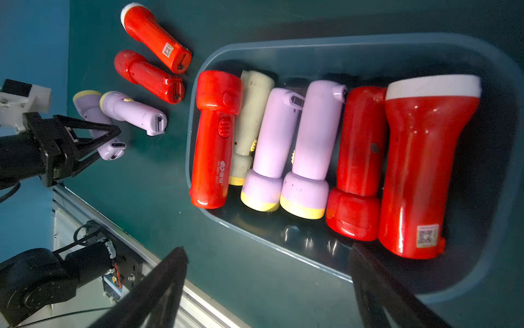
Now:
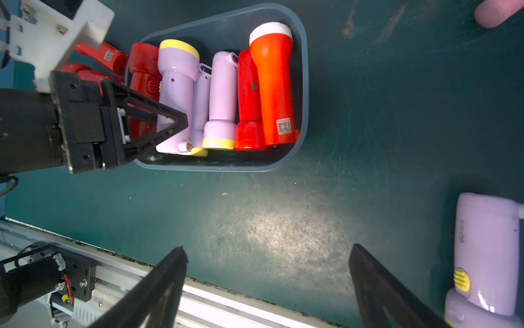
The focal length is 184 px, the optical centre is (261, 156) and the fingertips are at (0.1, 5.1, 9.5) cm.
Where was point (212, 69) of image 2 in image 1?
[305, 101]
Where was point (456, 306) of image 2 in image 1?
out of view
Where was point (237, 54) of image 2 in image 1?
[350, 87]
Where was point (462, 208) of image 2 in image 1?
out of view
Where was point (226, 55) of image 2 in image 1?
[334, 88]
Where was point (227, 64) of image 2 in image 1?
[332, 101]
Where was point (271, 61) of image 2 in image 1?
[427, 137]
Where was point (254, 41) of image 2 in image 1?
[400, 99]
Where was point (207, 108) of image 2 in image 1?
[290, 152]
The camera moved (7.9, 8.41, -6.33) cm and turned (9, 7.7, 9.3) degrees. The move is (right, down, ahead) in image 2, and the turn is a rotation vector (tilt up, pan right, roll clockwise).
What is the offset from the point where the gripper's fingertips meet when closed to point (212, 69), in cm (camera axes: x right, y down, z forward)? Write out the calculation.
Same point in image 1: (305, 101)
Lens distortion: small
Corrected for the turn = (305, 101) rotated by (-9, -7.7, -9.3) degrees = (272, 128)
Parallax in x = 272 − 212 = 60 px
Pixels from centre = 272 − 261 = 11 px
Depth = (focal length × move right − pixels from centre × move ahead) / parallax = (184 × 7.9 − 11 × (-6.33)) / 60 = (1453.6 − (-69.63)) / 60 = 1523.23 / 60 = 25.4 cm
Right of the camera ≈ -6.8 cm
Down from the camera ≈ -11.2 cm
Offset = (right, down, depth) − fingertips = (-6.8, -11.2, 25.4) − (0.1, 5.1, 9.5) = (-6.9, -16.3, 15.9) cm
Between the fingers? no
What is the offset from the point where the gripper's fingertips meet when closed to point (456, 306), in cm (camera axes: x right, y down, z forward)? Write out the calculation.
Same point in image 1: out of view, so can't triangulate
Depth ≈ 16.5 cm
Right of the camera ≈ 17.5 cm
Down from the camera ≈ 12.6 cm
Offset = (right, down, depth) − fingertips = (17.5, 12.6, 16.5) − (0.1, 5.1, 9.5) = (17.4, 7.5, 7.0) cm
Between the fingers? no
